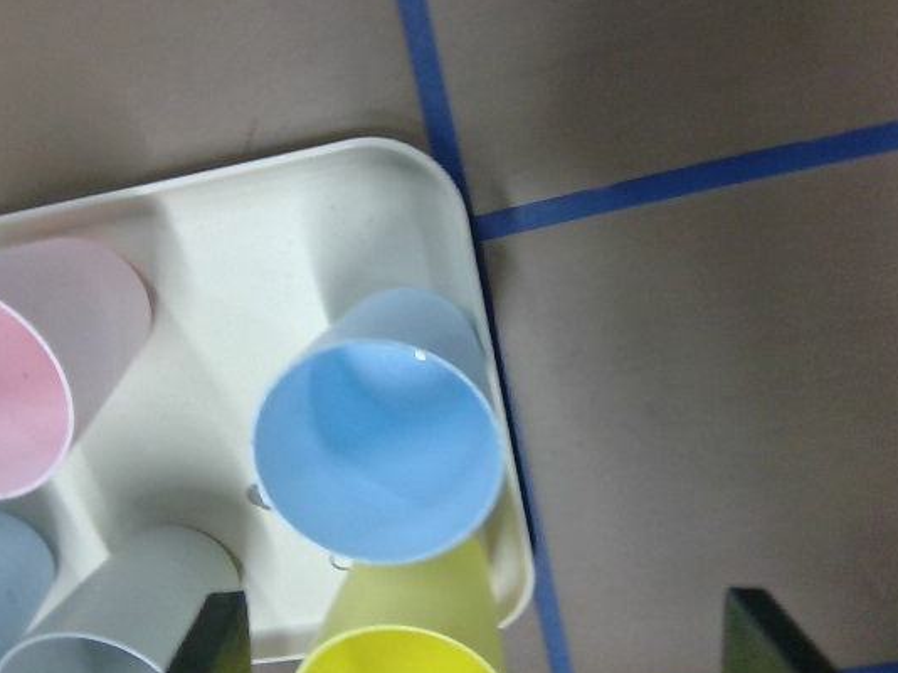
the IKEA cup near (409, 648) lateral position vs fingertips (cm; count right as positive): -2
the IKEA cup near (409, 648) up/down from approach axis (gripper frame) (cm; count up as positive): -10
